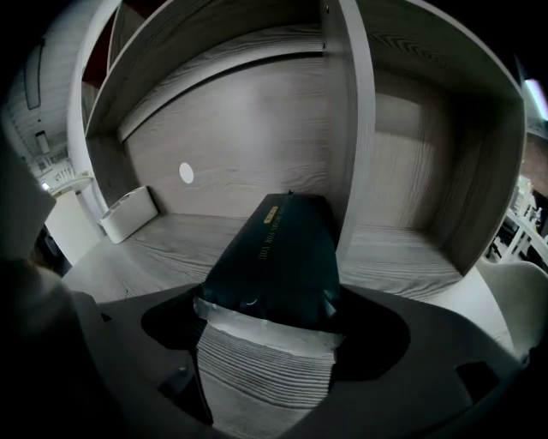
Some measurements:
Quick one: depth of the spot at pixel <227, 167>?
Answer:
0.23 m
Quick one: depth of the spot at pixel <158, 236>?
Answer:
0.26 m
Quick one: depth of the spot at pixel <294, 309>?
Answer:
0.07 m
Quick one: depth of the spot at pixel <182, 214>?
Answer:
0.33 m
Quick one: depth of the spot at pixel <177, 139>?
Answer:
0.22 m
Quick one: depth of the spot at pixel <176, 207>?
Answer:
0.33 m
